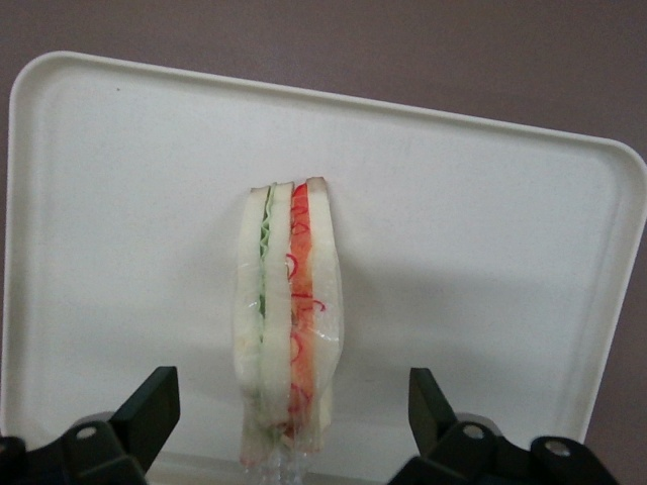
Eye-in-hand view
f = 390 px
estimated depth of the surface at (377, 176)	24.0 cm
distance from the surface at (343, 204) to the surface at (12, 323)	22.5 cm
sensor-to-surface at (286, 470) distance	17.9 cm
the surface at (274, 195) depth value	22.7 cm
